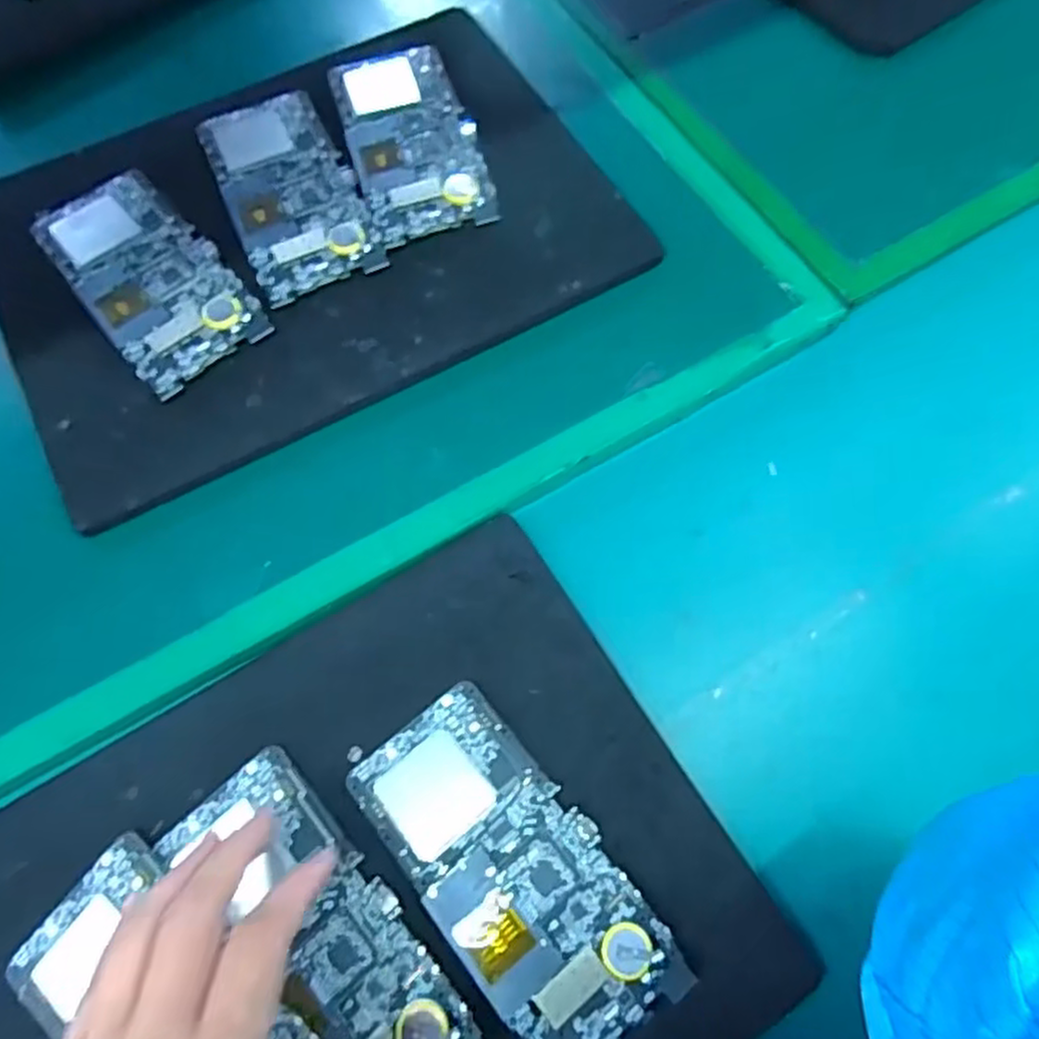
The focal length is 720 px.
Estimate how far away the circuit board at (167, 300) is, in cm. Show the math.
Opposite edges: (88, 192), (217, 362)
True size ≈ 12.1 cm
Size in the image = √((217 - 88)² + (362 - 192)²) = 213 px
Depth = focal length × true size / size in the image = 720 × 12.1 / 213 = 40.9 cm
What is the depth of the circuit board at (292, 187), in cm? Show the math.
Opposite edges: (253, 105), (327, 285)
True size ≈ 11.5 cm
Size in the image = √((327 - 253)² + (285 - 105)²) = 195 px
Depth = focal length × true size / size in the image = 720 × 11.5 / 195 = 42.5 cm
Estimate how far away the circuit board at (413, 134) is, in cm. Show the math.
Opposite edges: (388, 54), (443, 231)
True size ≈ 11.4 cm
Size in the image = √((443 - 388)² + (231 - 54)²) = 185 px
Depth = focal length × true size / size in the image = 720 × 11.4 / 185 = 44.4 cm
